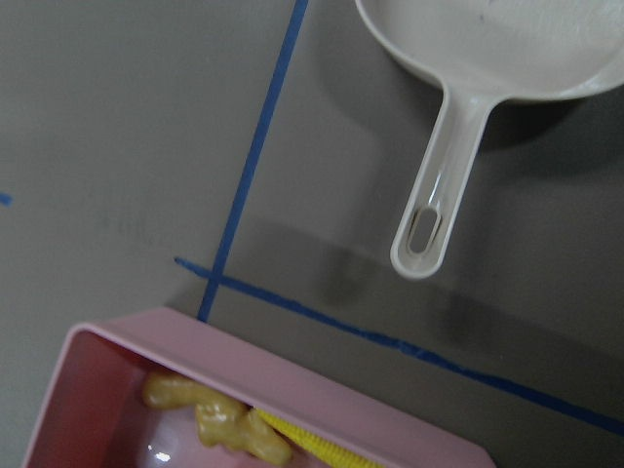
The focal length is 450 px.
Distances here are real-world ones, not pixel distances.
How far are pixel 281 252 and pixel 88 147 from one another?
194 mm

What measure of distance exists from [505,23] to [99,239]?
1.223ft

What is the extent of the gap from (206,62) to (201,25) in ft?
0.100

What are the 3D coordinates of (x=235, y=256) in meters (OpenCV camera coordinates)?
(-0.065, 0.017, 0.381)

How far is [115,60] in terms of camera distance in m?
0.387

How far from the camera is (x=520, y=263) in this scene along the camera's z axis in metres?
0.345

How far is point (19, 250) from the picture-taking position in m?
0.413

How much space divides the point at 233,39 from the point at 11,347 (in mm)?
346

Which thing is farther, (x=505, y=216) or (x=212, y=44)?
(x=212, y=44)

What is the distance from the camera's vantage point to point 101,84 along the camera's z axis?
391mm

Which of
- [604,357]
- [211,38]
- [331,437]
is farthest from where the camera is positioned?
[211,38]

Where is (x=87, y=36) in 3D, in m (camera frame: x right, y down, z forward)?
(-0.194, -0.173, 0.390)

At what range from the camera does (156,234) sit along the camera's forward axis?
1.282 ft

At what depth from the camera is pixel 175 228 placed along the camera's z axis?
388 millimetres

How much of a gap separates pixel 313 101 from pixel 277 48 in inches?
2.07

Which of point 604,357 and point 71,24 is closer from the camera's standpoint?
point 604,357

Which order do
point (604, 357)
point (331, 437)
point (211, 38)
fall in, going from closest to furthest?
point (331, 437)
point (604, 357)
point (211, 38)

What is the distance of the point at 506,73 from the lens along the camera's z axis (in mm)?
337

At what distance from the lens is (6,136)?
16.08 inches

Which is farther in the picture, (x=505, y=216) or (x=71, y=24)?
(x=71, y=24)

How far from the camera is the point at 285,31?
36.3 centimetres

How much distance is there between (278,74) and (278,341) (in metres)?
0.219

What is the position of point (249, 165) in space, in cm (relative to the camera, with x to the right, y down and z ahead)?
(-5.2, -5.9, 37.4)
